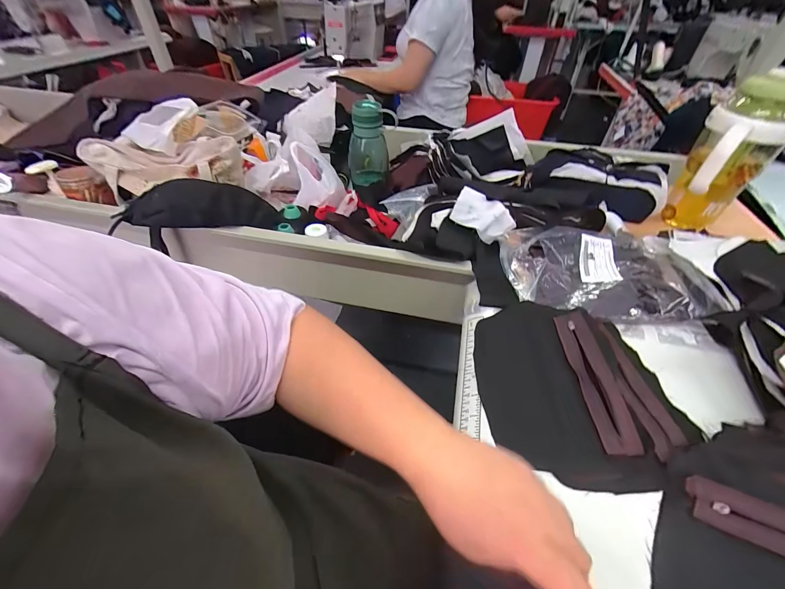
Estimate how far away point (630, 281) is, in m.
0.454
